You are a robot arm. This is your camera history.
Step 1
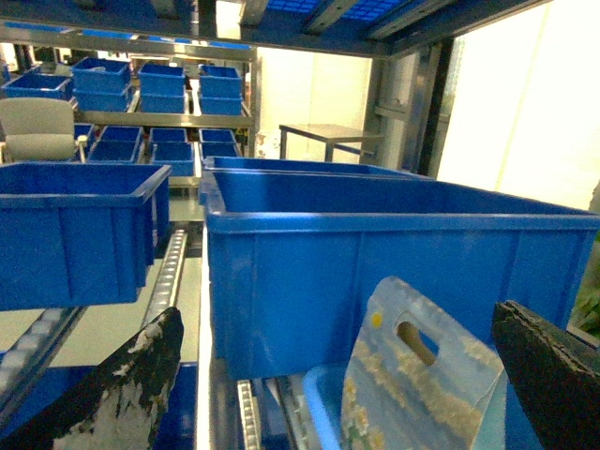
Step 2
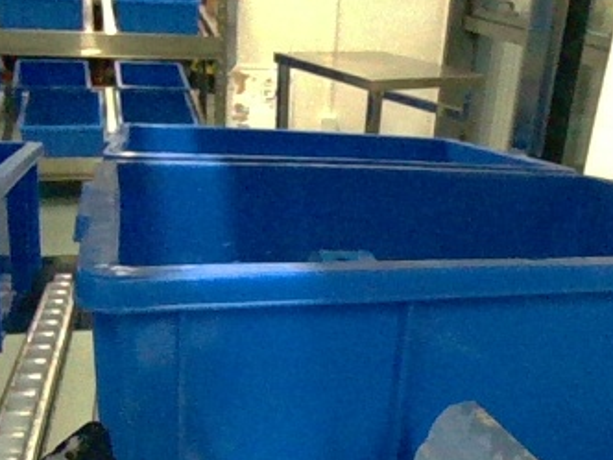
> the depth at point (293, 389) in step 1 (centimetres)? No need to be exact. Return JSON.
{"answer_cm": 40}
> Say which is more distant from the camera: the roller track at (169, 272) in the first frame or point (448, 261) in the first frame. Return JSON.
{"answer": "roller track at (169, 272) in the first frame"}
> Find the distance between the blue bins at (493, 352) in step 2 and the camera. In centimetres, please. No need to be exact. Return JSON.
{"answer_cm": 35}
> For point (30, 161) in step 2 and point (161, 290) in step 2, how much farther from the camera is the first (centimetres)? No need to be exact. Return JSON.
{"answer_cm": 54}
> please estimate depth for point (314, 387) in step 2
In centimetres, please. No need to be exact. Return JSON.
{"answer_cm": 33}
